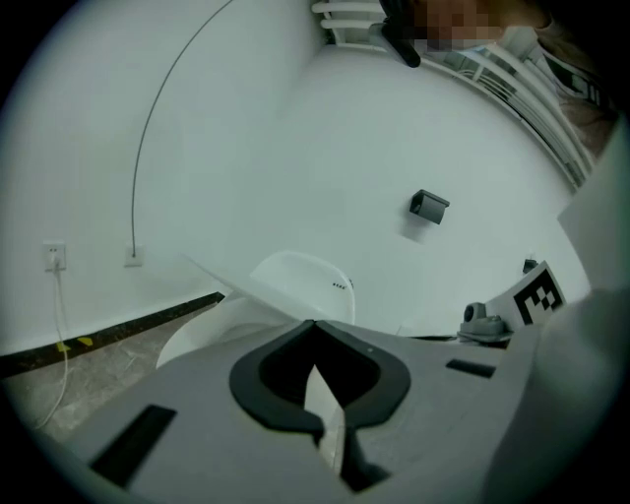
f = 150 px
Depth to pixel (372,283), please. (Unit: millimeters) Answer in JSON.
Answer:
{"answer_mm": 776}
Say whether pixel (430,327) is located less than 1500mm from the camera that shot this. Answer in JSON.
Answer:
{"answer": true}
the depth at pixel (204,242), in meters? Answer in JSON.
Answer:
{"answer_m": 0.766}
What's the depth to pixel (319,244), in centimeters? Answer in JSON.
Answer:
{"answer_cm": 83.2}
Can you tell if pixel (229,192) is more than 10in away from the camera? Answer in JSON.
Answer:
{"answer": true}
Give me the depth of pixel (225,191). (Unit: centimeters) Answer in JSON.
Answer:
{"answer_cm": 78.9}
